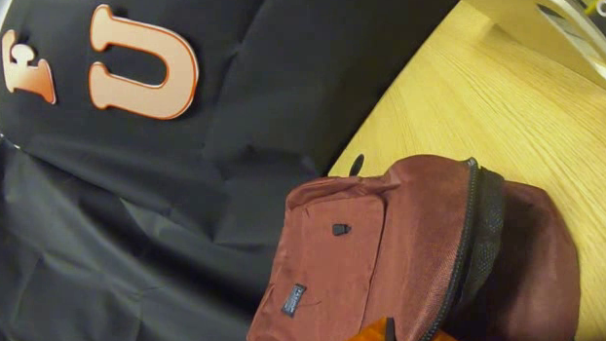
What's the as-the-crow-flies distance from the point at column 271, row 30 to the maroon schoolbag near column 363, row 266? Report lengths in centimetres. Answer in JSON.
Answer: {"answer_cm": 48.8}
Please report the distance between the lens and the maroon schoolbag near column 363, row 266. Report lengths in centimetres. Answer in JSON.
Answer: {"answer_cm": 28.8}
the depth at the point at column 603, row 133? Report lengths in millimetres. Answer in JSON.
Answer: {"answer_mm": 140}
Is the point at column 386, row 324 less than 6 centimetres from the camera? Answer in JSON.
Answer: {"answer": false}
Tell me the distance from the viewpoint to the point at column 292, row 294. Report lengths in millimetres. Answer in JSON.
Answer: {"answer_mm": 381}
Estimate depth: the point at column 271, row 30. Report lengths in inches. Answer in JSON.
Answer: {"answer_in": 21.0}
